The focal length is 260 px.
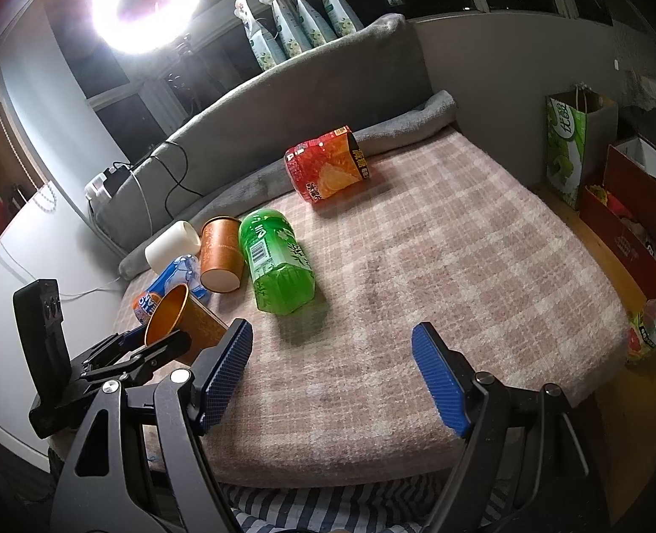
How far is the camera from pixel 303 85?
34.5cm

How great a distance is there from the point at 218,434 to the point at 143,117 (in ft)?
4.251

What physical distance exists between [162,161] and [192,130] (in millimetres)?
95

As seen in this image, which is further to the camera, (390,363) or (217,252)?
(217,252)

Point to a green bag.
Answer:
[567, 145]

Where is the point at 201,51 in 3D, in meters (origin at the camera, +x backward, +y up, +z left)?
(-0.775, 0.970, 0.578)

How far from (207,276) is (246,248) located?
74 millimetres

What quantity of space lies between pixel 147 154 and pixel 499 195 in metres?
1.216

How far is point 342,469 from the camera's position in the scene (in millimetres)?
146

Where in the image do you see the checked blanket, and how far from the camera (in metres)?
(435, 264), 0.217 metres

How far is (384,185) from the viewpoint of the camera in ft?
1.070

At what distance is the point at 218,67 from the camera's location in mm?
862

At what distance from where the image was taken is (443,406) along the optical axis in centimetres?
7.6

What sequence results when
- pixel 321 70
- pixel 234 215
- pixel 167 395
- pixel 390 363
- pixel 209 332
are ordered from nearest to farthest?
pixel 167 395 < pixel 390 363 < pixel 209 332 < pixel 321 70 < pixel 234 215

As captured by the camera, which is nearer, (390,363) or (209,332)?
(390,363)

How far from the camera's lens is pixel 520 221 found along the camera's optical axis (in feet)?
0.634

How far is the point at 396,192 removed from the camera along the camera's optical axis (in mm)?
306

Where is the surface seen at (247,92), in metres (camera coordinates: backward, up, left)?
(-0.345, 0.285, 0.133)

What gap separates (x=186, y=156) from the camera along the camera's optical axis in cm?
41.0
